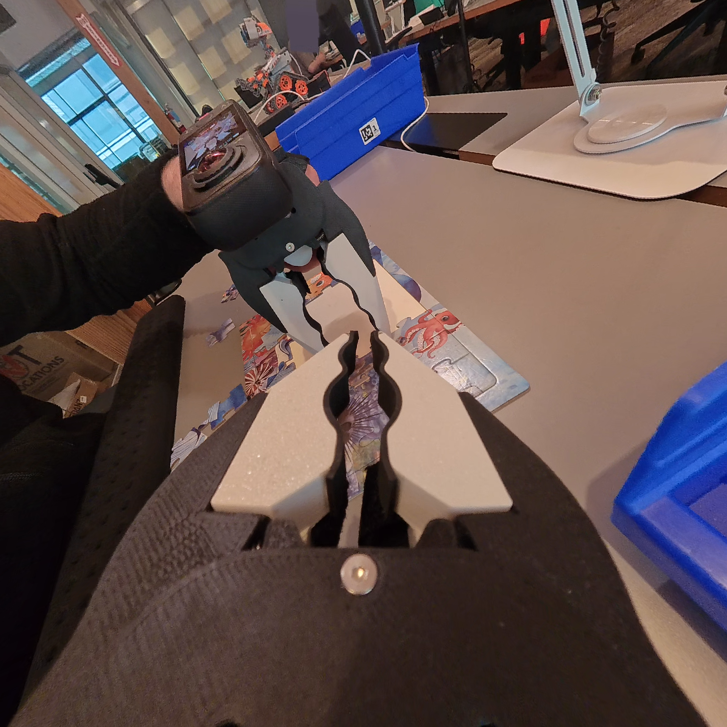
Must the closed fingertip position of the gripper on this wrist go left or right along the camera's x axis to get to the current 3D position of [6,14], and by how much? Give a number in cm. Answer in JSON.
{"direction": "left", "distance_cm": 447.5}

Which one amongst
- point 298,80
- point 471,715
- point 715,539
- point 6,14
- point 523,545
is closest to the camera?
point 471,715

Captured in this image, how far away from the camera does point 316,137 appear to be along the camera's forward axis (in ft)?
1.91

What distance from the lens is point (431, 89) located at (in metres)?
2.43

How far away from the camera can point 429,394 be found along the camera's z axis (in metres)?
0.09

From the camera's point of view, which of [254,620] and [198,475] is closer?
[254,620]

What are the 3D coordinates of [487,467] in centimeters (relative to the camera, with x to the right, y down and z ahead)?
(2.9, 2.4, 7.2)

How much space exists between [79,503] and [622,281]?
0.52m

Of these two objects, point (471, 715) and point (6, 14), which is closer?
point (471, 715)

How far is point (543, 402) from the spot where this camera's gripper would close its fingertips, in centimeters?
12.5

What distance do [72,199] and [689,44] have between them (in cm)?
575.9

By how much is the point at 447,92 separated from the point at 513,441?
3.14 metres

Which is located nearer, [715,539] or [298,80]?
[715,539]

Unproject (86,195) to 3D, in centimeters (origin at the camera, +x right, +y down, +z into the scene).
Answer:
(-359.4, -217.9, 395.8)

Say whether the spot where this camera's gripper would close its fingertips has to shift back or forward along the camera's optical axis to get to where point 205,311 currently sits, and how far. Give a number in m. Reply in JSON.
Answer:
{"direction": "forward", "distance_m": 0.363}

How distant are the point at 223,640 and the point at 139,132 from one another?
6973 millimetres

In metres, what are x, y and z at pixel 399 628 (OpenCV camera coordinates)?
(0.005, 0.038, 0.044)

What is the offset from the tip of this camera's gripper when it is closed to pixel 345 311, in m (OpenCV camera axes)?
(-0.021, -0.044, 0.189)

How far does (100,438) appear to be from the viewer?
37.3 cm

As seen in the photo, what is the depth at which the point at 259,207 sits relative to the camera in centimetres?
12.6

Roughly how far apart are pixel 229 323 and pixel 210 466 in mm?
418

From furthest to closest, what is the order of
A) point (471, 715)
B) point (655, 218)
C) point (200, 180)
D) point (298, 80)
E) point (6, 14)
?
1. point (6, 14)
2. point (298, 80)
3. point (655, 218)
4. point (200, 180)
5. point (471, 715)

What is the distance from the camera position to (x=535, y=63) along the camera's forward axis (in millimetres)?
1952

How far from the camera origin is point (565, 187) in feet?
1.00

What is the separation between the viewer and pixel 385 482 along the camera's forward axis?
0.245 ft

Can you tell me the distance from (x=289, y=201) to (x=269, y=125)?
867mm

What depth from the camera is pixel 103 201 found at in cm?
30.4
